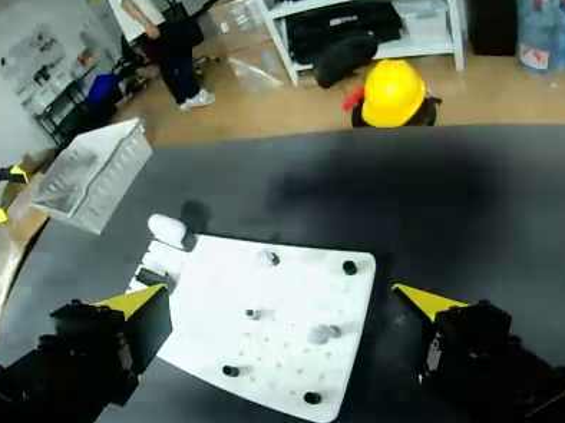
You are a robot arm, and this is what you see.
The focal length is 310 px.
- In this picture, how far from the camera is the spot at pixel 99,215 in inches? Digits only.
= 19.3
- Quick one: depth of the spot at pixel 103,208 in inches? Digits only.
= 19.5
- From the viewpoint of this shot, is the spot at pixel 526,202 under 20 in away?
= Yes.
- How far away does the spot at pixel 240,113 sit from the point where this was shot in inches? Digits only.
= 81.4
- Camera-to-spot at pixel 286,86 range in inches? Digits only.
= 81.2
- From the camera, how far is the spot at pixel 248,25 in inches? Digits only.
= 67.7
